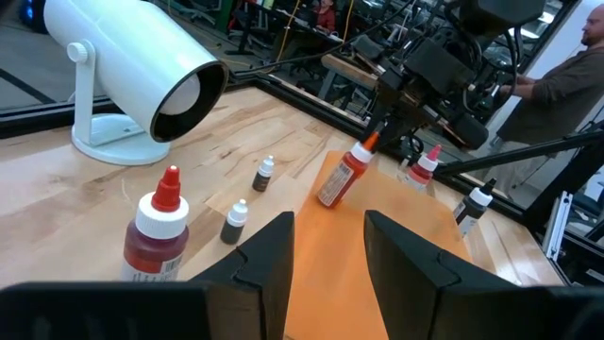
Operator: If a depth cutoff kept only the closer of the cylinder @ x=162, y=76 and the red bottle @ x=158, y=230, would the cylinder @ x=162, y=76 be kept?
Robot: no
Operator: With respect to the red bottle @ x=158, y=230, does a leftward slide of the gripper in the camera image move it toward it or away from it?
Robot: toward it
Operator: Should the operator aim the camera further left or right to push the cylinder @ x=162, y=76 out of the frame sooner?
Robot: right
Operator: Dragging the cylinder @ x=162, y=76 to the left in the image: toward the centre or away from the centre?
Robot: away from the centre
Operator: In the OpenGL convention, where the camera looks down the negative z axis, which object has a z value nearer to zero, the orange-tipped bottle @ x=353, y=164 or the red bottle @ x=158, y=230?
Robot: the red bottle
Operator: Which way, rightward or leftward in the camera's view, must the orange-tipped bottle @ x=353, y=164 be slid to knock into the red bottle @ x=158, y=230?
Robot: leftward
